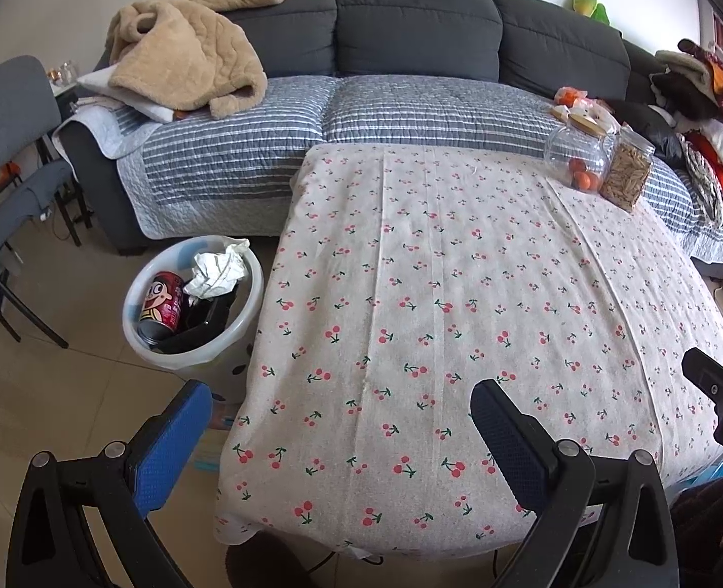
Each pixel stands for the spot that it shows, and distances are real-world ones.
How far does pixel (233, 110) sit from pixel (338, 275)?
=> 51.8 cm
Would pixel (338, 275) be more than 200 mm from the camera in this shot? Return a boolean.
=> true
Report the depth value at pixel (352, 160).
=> 49.7 cm
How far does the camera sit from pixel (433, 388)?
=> 23.7 cm
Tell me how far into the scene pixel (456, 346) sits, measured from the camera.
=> 26.3 cm
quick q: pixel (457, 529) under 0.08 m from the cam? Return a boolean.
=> false
